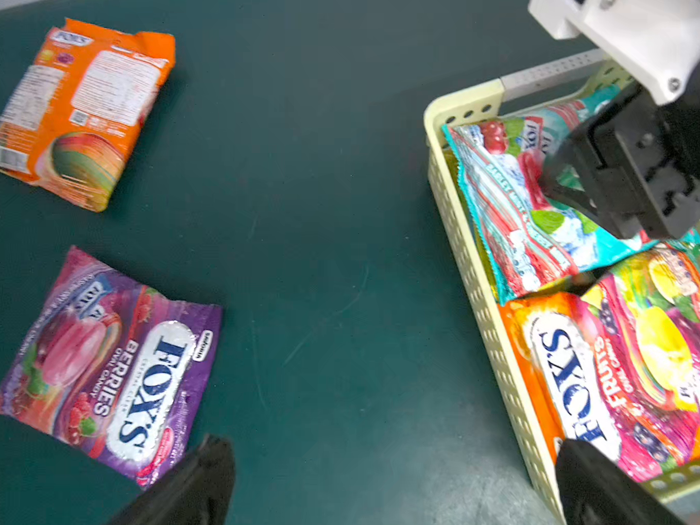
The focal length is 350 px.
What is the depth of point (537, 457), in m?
0.229
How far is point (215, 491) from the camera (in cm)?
9.3
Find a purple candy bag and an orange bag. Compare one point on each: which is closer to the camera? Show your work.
Purple candy bag: pixel (106, 378), depth ≈ 25.6 cm
Orange bag: pixel (72, 119), depth ≈ 31.5 cm
Depths: 25.6 < 31.5
Closer: purple candy bag
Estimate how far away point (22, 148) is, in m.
0.312
